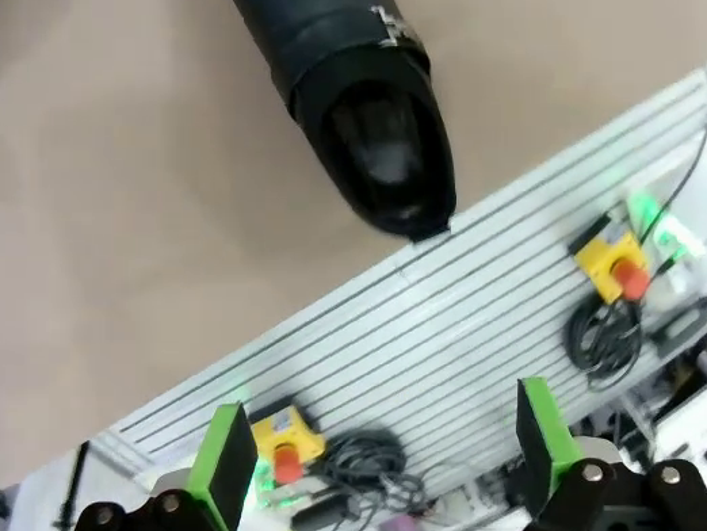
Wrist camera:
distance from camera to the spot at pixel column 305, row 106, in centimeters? 22.8 cm
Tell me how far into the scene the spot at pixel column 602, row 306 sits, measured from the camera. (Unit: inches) 25.2 in
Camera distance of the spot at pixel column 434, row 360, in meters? 0.664 m
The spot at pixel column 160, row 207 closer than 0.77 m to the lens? yes
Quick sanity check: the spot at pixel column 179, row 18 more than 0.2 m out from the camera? yes
